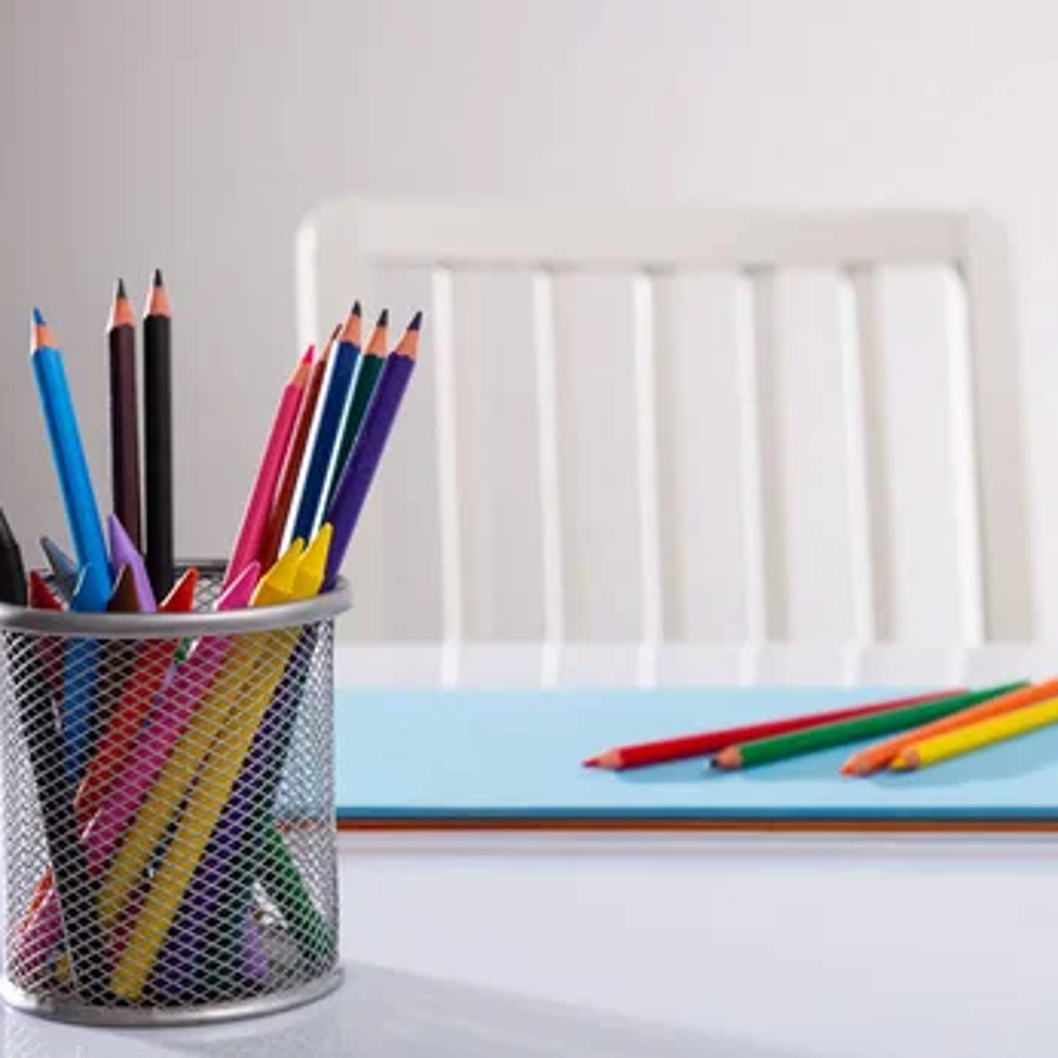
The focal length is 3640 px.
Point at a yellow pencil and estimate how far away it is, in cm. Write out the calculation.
Location: (221, 769)
Edge pixels: (123, 995), (319, 530)
Size in pixels = √((319 − 123)² + (995 − 530)²) = 505 px
Physical size ≈ 12.3 cm
Depth = focal length × physical size ÷ size in pixels = 3640 × 12.3 ÷ 505 = 88.7 cm
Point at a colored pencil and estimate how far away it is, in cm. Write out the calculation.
Location: (81, 542)
Edge pixels: (38, 310), (81, 775)
Size in pixels = √((81 − 38)² + (775 − 310)²) = 467 px
Physical size ≈ 11.4 cm
Depth = focal length × physical size ÷ size in pixels = 3640 × 11.4 ÷ 467 = 88.9 cm
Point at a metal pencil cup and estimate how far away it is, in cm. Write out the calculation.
Location: (166, 808)
Edge pixels: (166, 1022), (212, 573)
Size in pixels = √((212 − 166)² + (1022 − 573)²) = 451 px
Physical size ≈ 11.0 cm
Depth = focal length × physical size ÷ size in pixels = 3640 × 11.0 ÷ 451 = 88.8 cm
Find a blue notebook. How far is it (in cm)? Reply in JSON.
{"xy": [790, 793], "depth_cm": 111.9}
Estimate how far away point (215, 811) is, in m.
0.883
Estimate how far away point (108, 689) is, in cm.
88.4
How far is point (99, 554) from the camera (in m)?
0.895
